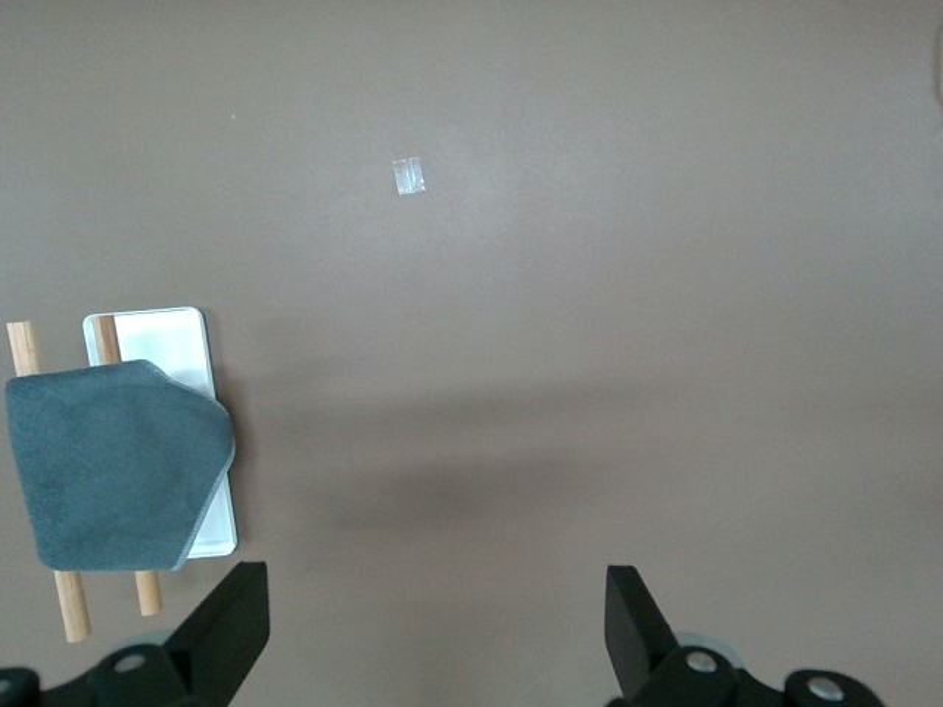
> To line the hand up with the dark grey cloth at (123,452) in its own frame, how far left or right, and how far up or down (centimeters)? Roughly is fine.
left 26 and down 3
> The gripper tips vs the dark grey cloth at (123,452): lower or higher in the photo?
lower
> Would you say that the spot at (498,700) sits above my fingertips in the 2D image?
no
